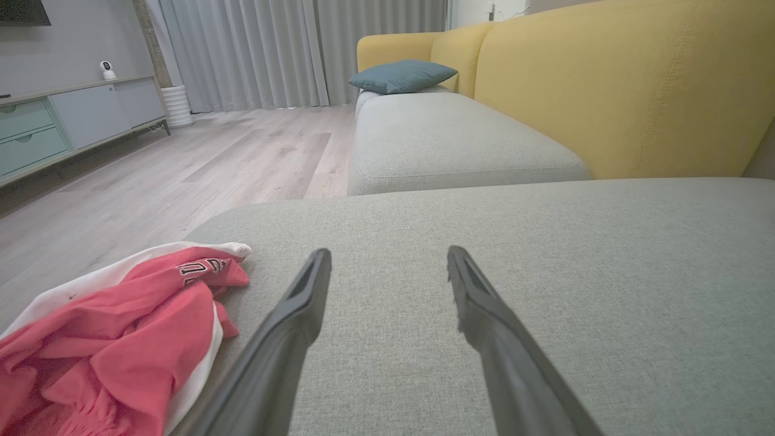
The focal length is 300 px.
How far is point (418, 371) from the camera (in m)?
0.211
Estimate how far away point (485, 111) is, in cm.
105.1
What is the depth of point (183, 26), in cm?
305.3
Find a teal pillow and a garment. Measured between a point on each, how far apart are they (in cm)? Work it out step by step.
Teal pillow: pixel (404, 76), depth ≈ 158.0 cm
Garment: pixel (106, 358), depth ≈ 17.4 cm
Gap across the image ≈ 94.9 cm
Depth gap = 158.0 - 17.4 = 140.6 cm
Straight-line distance = √(gap across the image² + depth gap²) = √(94.9² + 140.6²) = 169.6 cm
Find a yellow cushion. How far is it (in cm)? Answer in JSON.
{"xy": [636, 77], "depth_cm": 57.2}
